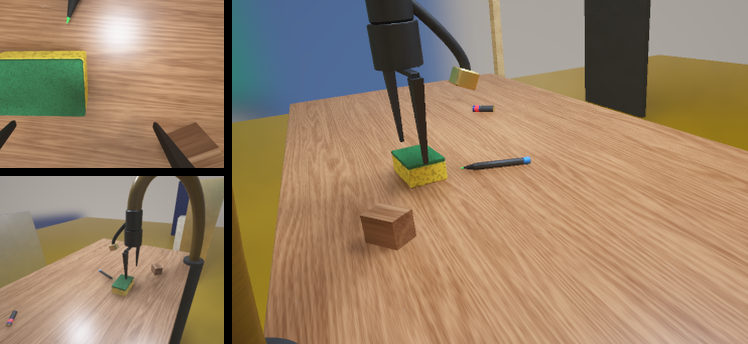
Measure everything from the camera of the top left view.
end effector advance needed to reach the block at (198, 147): 2.2cm
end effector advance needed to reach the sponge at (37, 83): 2.0cm
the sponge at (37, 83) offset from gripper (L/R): Left 4.0cm
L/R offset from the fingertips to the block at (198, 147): Right 12.0cm
